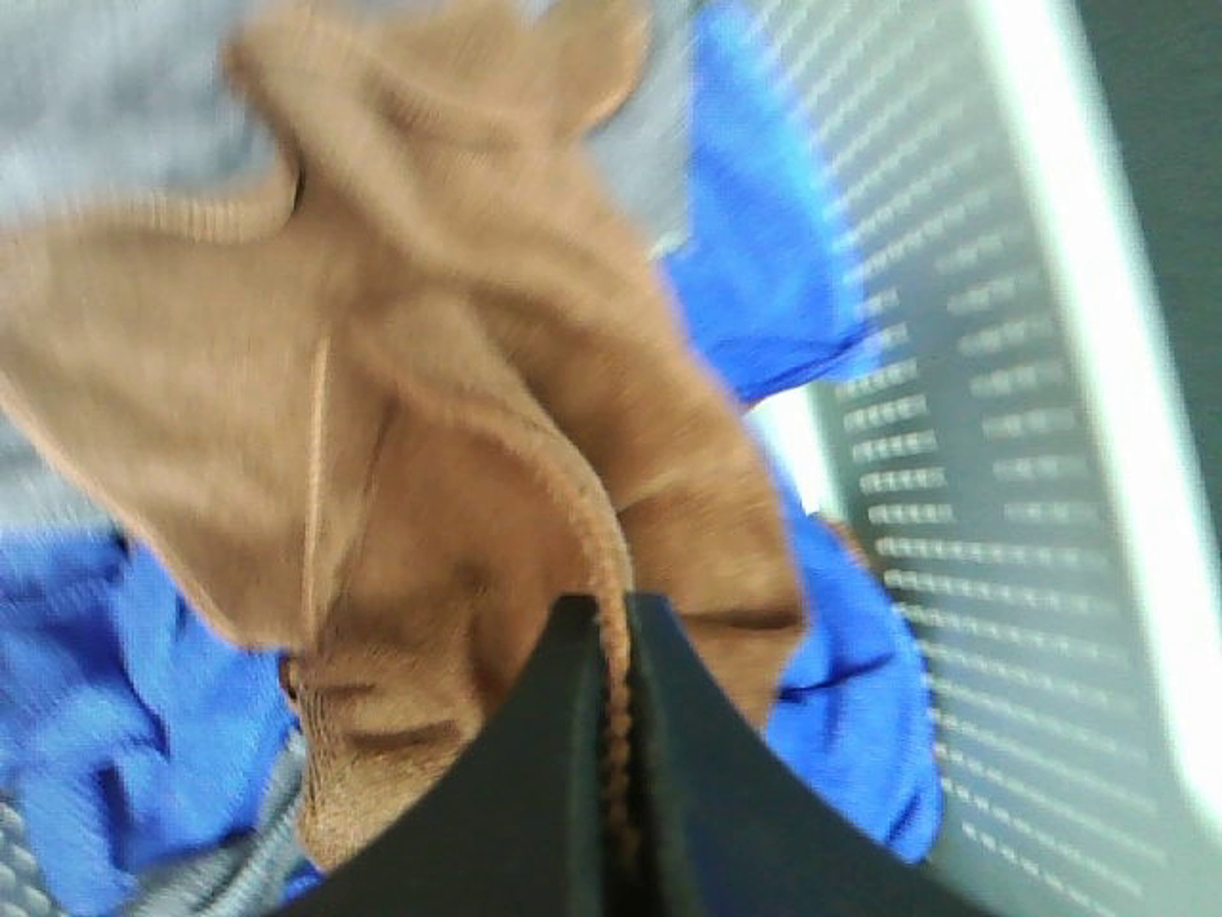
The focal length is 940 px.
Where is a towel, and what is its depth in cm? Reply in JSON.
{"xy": [401, 386], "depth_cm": 23.1}
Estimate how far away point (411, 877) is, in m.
0.062
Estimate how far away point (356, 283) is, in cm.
24.2
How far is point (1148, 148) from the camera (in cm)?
36.5
